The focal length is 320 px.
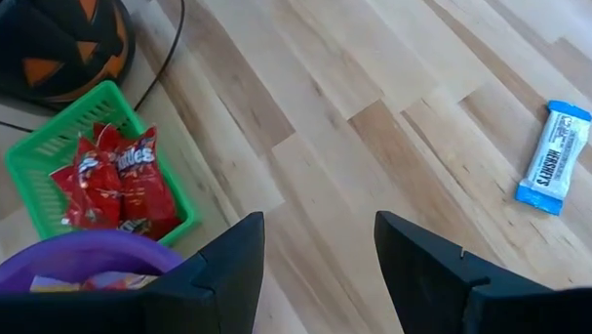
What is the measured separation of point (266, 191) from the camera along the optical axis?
29.2 cm

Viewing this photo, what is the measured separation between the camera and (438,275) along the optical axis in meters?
0.068

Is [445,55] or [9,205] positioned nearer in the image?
[445,55]

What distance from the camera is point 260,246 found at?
9.3 cm

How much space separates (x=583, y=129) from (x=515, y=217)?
92 mm

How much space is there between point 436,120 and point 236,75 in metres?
0.198

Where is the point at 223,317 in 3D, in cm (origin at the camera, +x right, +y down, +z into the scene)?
(-1.4, 3.0, 6.2)

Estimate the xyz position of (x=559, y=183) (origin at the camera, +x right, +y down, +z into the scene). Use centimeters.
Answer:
(21.2, 1.3, 25.2)

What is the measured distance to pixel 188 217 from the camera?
24.2 centimetres

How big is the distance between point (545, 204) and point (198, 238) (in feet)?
0.969

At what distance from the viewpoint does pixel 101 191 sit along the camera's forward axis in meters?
0.257

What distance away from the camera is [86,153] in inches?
10.25

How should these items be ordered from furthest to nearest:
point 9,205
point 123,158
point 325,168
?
point 9,205 > point 325,168 > point 123,158

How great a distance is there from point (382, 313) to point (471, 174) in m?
0.139

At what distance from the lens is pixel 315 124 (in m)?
0.301

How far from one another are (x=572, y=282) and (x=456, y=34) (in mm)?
233

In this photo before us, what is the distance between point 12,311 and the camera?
34mm

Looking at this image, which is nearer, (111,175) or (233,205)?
(111,175)

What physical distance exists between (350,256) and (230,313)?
0.710ft

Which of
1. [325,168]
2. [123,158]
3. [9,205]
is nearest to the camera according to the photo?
[123,158]

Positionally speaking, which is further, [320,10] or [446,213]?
[320,10]

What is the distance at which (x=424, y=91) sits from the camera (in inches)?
11.57

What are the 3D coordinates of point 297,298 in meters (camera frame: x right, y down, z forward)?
(0.002, 0.111, 0.267)
